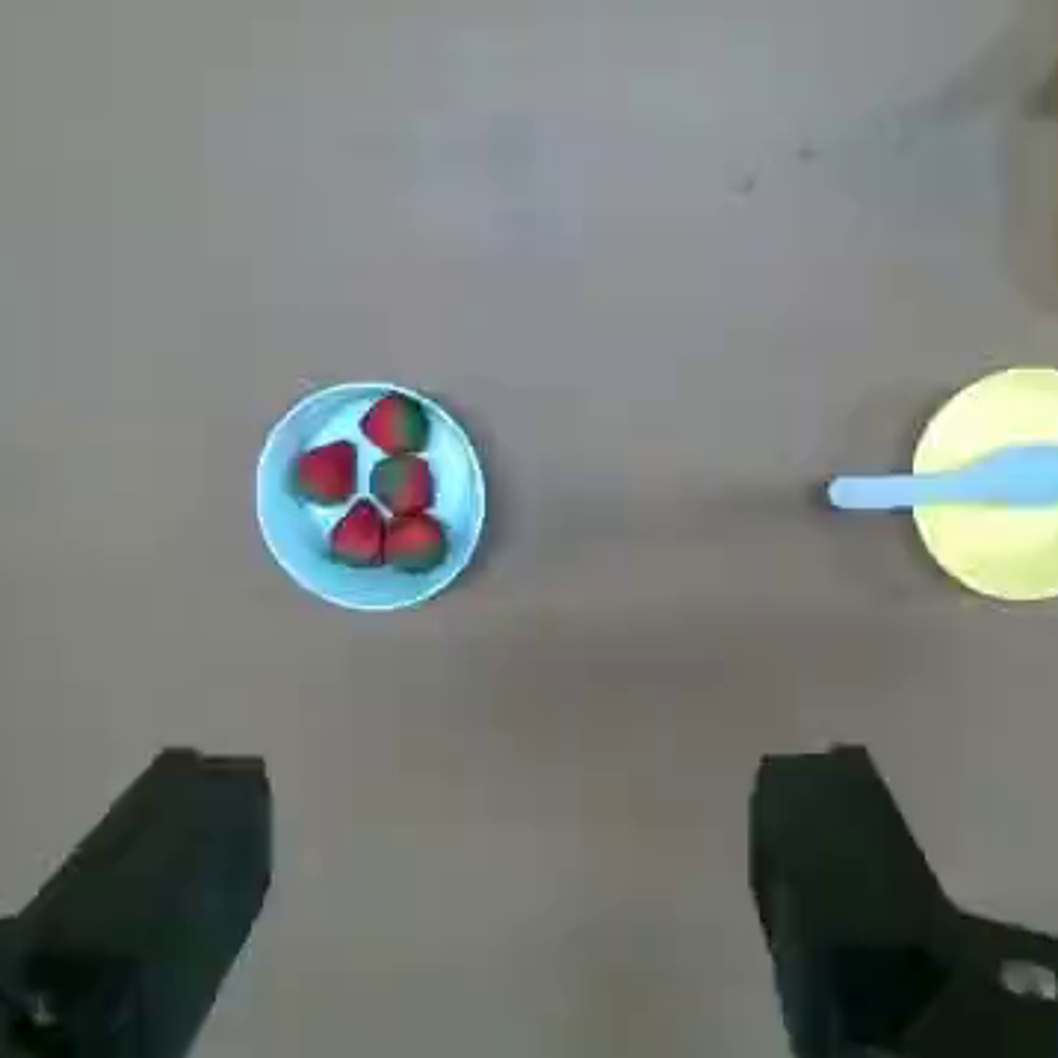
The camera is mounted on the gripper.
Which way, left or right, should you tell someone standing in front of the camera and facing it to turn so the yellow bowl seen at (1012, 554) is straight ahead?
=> left
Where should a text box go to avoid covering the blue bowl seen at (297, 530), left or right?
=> right
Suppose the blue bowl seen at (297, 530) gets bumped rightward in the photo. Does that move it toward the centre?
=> yes
